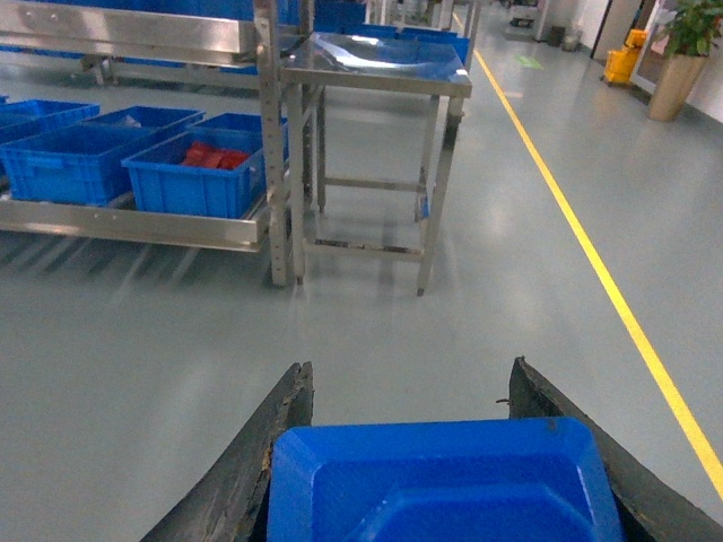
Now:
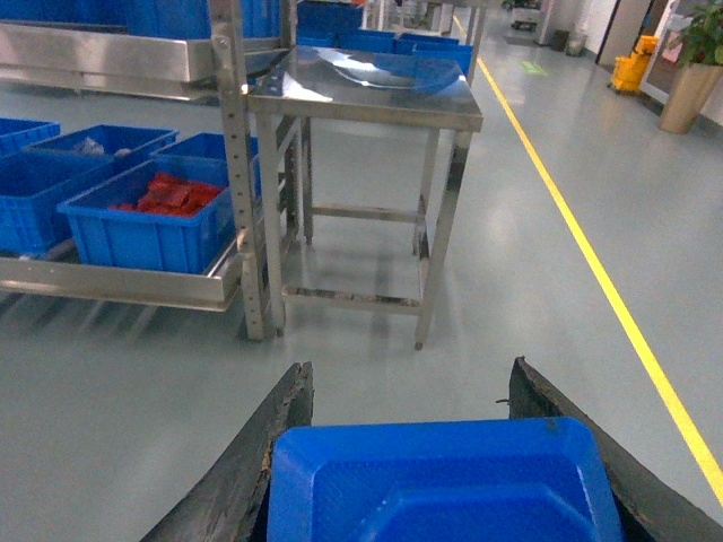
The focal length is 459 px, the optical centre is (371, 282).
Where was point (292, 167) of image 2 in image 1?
[307, 143]
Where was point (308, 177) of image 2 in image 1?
[322, 151]
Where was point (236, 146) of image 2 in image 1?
[270, 110]
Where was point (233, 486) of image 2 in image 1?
on the gripper
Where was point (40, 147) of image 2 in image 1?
[90, 121]
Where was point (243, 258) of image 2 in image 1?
[271, 209]
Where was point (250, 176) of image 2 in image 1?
[280, 137]
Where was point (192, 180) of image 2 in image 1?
[224, 148]
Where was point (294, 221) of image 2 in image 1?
[308, 192]
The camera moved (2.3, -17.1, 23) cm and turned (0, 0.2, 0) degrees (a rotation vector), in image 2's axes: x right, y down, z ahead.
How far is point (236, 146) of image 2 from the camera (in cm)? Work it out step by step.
Match in image 1: (270, 110)
Lens distortion: small
Corrected for the turn = (270, 110) rotated by (0, -0.2, 0) degrees = (268, 110)
Shift in y = 110 - 146 = -36 px
Pixels from centre = 110 - 282 = -172 px
Depth = (focal length × move down - pixels from centre × move ahead) / shift = (459 × (-17.1) - (-172) × 23) / (-36) = (-7848.9 - (-3956)) / (-36) = -3892.9 / (-36) = 108.1 cm
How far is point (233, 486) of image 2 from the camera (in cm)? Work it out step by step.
Match in image 1: it moves with the camera, so can't triangulate
Estimated depth ≈ 6.2 cm
